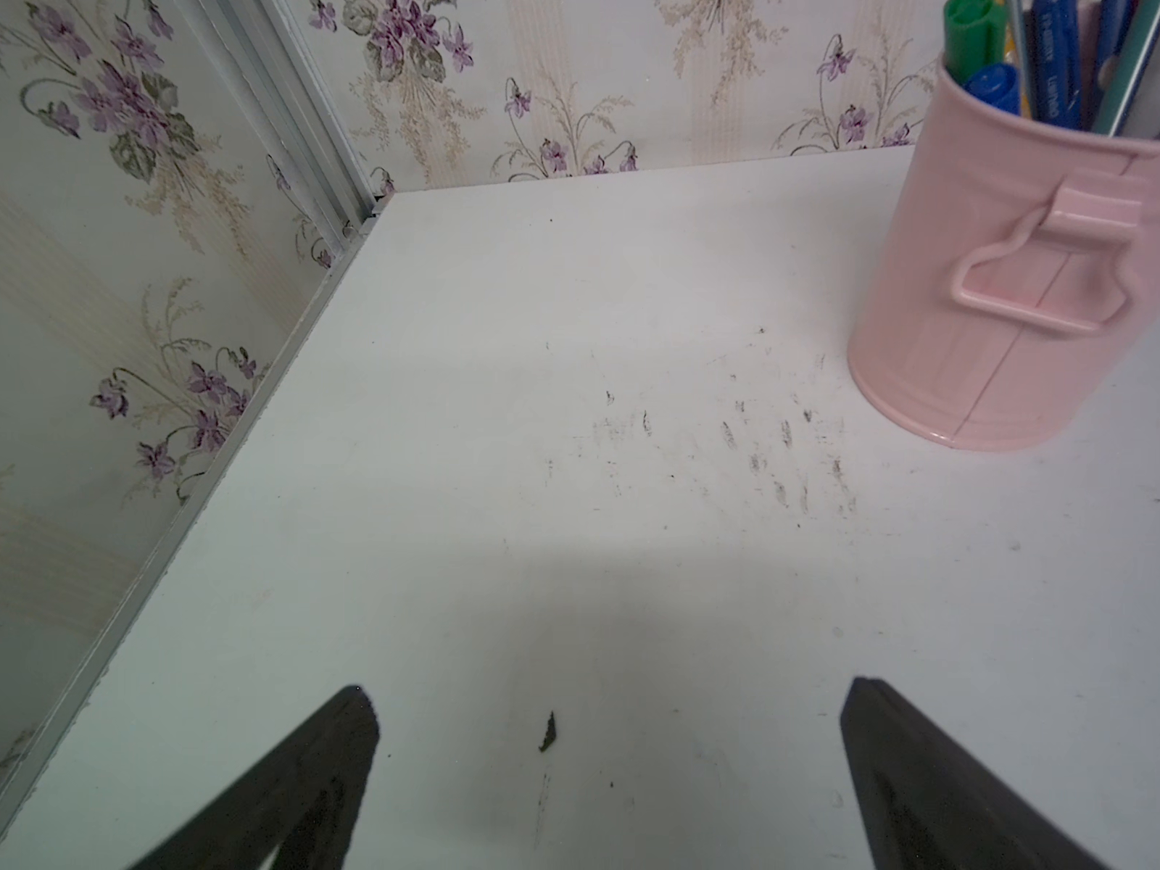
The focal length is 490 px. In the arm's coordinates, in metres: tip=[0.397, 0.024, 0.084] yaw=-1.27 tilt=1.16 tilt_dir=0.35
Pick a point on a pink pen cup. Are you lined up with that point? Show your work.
Pink pen cup: at (1019, 302)
Spot straight below the gripper: (646, 763)
Gap right in the image ≈ 0.125 m
Gap up in the image ≈ 0.099 m
Image right, in the arm's axes = (cos(yaw), sin(yaw)) = (cos(-1.27), sin(-1.27)) = (0.296, -0.955)
Image up, in the arm's axes = (-sin(yaw), cos(yaw)) = (0.955, 0.296)
Move = gap right × image right + gap up × image up = 0.125 × (0.296, -0.955) + 0.099 × (0.955, 0.296) = (0.132, -0.090) m
Goal = tip + move = (0.397, 0.024) + (0.132, -0.090) = (0.529, -0.066) m
Distance to move = √(0.132² + (-0.090)²) = 0.160 m
Lined up (within 0.02 m)? 0.160 ≥ 0.02, so no
